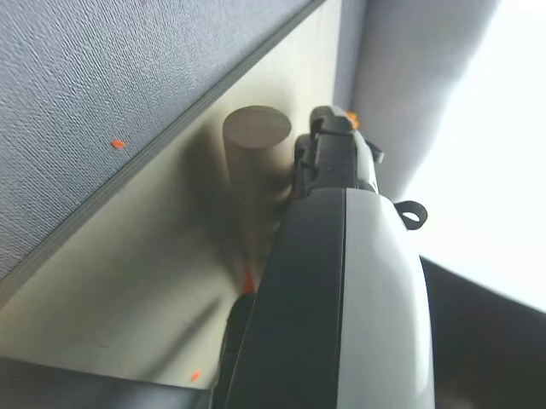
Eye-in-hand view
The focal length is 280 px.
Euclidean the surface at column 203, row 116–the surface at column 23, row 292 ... 8 cm
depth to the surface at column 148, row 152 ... 10 cm
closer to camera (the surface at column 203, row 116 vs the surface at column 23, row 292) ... The surface at column 23, row 292
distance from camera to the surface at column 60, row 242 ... 9 cm
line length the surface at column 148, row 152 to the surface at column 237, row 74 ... 5 cm
